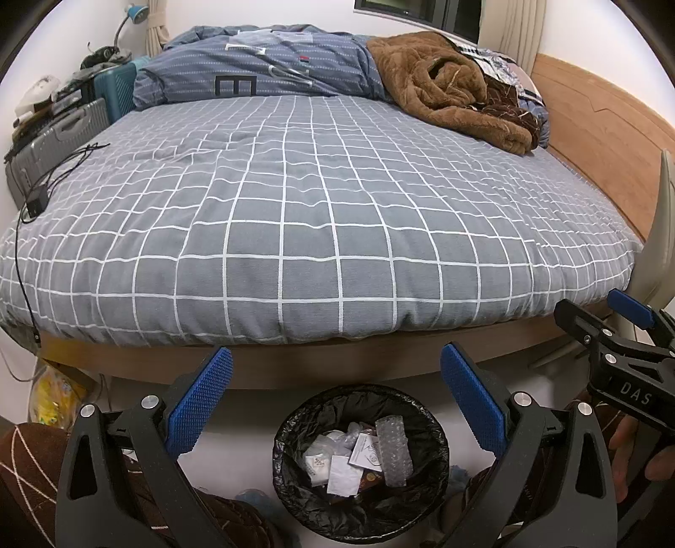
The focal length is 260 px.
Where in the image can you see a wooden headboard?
(599, 139)

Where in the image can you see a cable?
(38, 198)

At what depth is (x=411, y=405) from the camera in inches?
15.22

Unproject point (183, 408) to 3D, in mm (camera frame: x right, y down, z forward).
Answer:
(-49, 42, 66)

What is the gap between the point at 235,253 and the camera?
0.689ft

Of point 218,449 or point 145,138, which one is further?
point 218,449

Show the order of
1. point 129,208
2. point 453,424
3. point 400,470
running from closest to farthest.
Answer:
1. point 129,208
2. point 400,470
3. point 453,424

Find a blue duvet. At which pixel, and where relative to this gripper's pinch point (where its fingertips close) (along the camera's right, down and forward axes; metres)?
(262, 68), offset (-0.251, -0.758, 0.523)

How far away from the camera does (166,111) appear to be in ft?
1.985

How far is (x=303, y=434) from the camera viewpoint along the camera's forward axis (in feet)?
1.260

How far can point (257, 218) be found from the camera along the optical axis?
23.0 cm

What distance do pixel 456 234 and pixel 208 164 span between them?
32.7cm

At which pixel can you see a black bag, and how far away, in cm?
(295, 498), 28.6 cm

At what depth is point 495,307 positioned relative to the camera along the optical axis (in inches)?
9.52

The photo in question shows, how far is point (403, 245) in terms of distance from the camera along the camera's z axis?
238 mm

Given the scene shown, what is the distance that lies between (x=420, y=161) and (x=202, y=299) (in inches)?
15.10

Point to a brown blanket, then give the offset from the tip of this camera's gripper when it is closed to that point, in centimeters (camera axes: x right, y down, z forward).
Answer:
(447, 93), offset (38.0, -65.5, 52.0)

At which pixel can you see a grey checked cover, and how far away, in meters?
(304, 219), 0.241 meters

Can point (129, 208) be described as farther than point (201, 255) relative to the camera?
Yes

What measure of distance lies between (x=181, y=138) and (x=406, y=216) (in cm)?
43.7

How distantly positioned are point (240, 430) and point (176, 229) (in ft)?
1.768

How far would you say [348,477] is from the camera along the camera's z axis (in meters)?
0.410

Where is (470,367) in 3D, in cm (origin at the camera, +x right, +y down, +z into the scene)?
(5.2, 3.5, 8.6)
